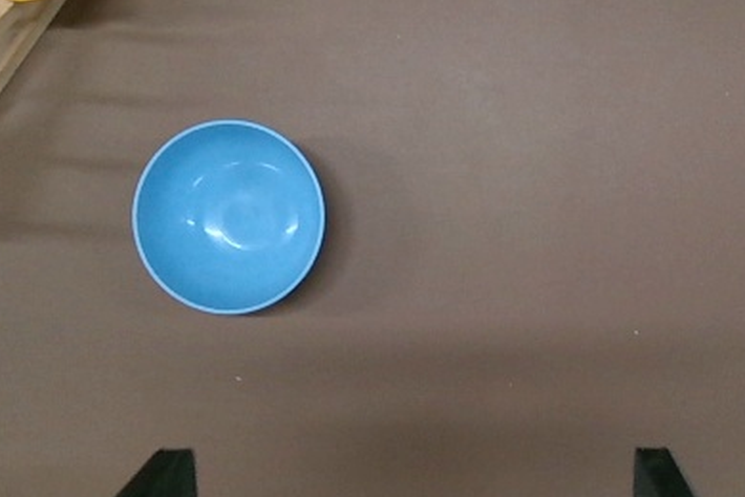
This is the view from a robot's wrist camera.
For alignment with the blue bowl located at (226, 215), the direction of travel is left.
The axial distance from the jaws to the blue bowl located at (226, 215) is 0.388 meters.
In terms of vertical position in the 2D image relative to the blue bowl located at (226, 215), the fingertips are further down.
